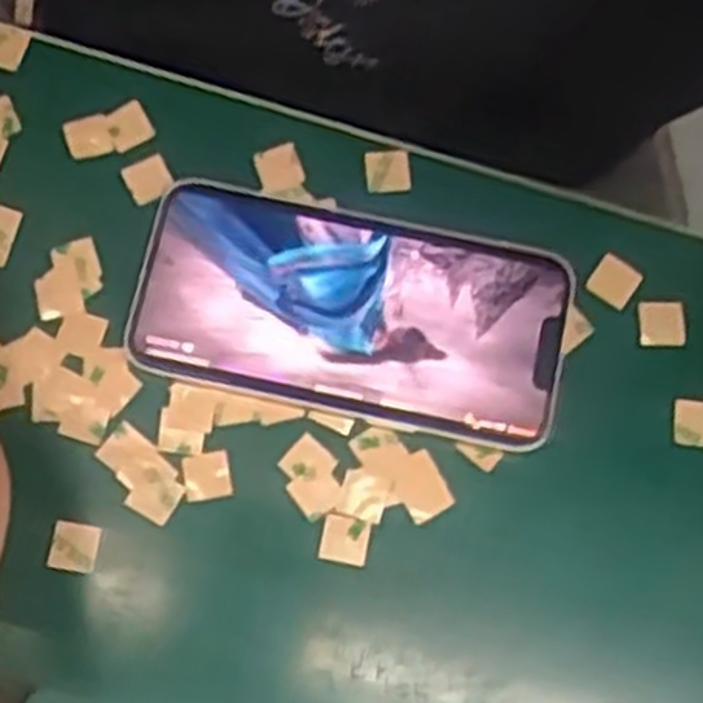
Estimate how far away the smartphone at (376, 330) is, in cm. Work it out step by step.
Edges: (141, 269), (560, 360)
Actual span across the line of sight ≈ 14.8 cm
Span in pixels = sqrt((560 - 141)^2 + (360 - 269)^2) = 429 px
Focal length ≈ 1080 px
Distance from the camera = focal length * actual span / span in pixels = 1080 * 14.8 / 429 = 37.3 cm
